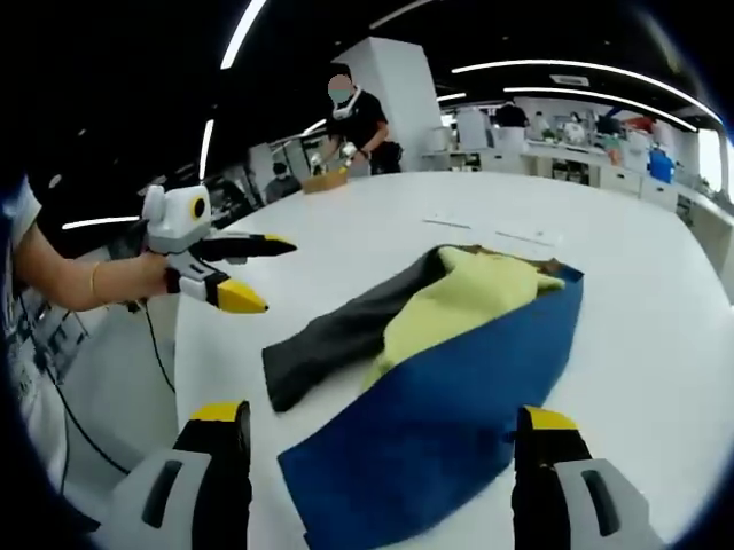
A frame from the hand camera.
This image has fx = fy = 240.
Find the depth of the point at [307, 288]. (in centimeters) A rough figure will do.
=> Somewhere near 38 centimetres.
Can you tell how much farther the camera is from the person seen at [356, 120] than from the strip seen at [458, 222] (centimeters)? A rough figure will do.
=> By about 77 centimetres.
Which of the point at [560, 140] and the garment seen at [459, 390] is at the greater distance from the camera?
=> The point at [560, 140] is the more distant one.
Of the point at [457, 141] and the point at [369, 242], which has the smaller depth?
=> I'd say the point at [369, 242].
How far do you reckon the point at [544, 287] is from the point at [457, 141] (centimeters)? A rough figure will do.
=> Straight line: 259 centimetres.
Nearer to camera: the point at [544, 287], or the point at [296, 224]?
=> The point at [544, 287] is the nearer one.
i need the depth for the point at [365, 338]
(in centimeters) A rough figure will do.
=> 23 centimetres from the camera.
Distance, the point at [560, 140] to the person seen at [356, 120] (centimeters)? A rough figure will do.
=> They're about 465 centimetres apart.
